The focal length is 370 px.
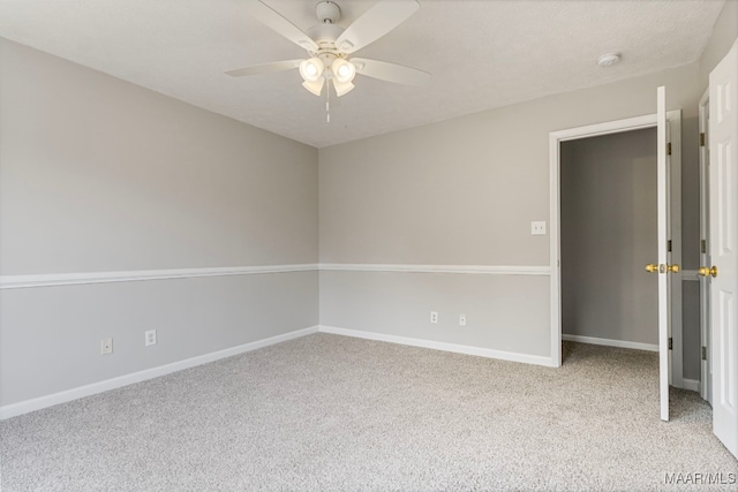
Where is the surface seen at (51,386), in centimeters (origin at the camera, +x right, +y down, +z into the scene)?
(-208, 92, 244)

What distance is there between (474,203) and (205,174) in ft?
8.22

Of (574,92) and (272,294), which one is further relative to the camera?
(272,294)

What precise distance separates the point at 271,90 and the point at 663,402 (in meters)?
3.35

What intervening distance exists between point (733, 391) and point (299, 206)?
12.5 feet

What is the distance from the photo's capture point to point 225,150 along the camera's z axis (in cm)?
354

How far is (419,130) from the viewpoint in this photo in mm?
3877

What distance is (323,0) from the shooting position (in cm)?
190

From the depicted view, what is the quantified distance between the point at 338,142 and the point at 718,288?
11.9 feet

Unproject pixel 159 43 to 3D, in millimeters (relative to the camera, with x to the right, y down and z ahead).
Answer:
(-1299, -1259, 2314)

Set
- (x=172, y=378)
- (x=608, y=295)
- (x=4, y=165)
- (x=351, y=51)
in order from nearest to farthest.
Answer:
(x=351, y=51) → (x=4, y=165) → (x=172, y=378) → (x=608, y=295)

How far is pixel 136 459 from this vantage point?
1.79m

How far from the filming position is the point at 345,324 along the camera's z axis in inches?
173

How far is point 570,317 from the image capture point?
419 cm

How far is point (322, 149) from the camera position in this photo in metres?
4.62

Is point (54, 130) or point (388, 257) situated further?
point (388, 257)

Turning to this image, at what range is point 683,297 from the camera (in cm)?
266

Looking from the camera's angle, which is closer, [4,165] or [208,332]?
[4,165]

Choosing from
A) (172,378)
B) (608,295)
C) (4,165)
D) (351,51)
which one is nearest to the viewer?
(351,51)

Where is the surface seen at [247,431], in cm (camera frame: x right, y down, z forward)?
(-67, 102, 206)

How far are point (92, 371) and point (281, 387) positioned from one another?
1330 mm

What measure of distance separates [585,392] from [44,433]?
10.9 ft

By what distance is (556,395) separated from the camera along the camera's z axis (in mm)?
2508
